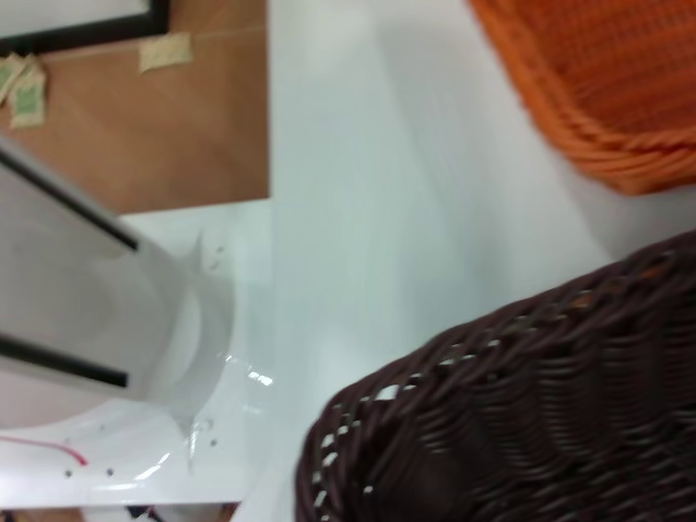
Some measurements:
The point at (x=396, y=60) is at a depth of 13.4 inches.
As the crow flies, the point at (x=417, y=217) to the point at (x=659, y=199) is 4.2 inches.
The point at (x=444, y=285) has a depth from the camera of 11.7 inches.
The camera depth at the point at (x=293, y=55) is 14.0 inches.
The point at (x=327, y=187) lies at roughly 12.8 inches from the camera.
The distance between the camera and the point at (x=662, y=32) comes out to 12.2 inches.
